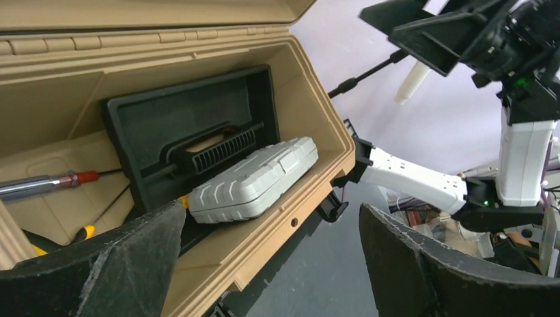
Which has more distance from the camera: the surface at <108, 276> or the surface at <202, 198>? I think the surface at <202, 198>.
please estimate depth for the surface at <298, 242>
Answer in metres. Around 0.568 metres.
Please determine whether the surface at <154, 98> is closer to the camera than the surface at <175, 107>. yes
Taking 0.7 metres as the threshold, is the surface at <189, 92> beyond it from the camera? no
Depth estimate for the surface at <369, 191>, please. Answer in metres. I'd estimate 0.834 metres.
In three-dimensional space, how far apart are the surface at <369, 191> and the surface at <175, 107>, in metres? Around 0.612 metres, point to point.
How far is the surface at <108, 276> to the surface at <202, 198>, in metres? Best guess: 0.300 metres.
